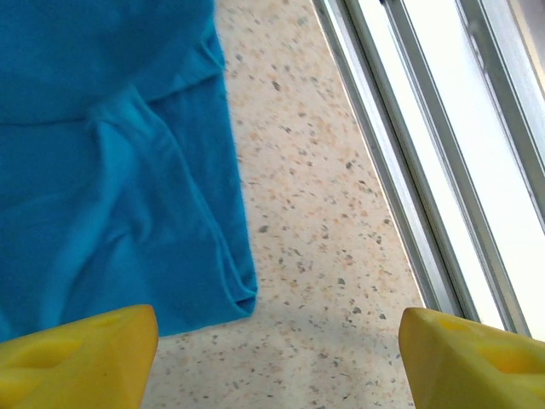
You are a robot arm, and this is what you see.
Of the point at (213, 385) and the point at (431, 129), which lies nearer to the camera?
Of the point at (213, 385) and the point at (431, 129), the one in front from the camera's view is the point at (431, 129).

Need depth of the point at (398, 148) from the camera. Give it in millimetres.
Seen from the camera, the point at (398, 148) lies at a depth of 160 millimetres.

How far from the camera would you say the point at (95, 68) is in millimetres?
Looking through the camera, the point at (95, 68) is about 179 millimetres away.

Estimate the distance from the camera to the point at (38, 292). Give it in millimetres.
From the lens, the point at (38, 292) is about 188 millimetres away.

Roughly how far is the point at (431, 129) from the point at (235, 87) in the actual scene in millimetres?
The real-world distance between the point at (431, 129) and the point at (235, 87) is approximately 98 millimetres.

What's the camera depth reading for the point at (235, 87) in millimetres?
The point at (235, 87) has a depth from the camera of 169 millimetres.

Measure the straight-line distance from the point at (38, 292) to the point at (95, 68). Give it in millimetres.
The segment joining the point at (38, 292) and the point at (95, 68) has a length of 130 millimetres.

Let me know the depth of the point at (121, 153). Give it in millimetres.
From the viewpoint of this photo, the point at (121, 153) is 168 millimetres away.

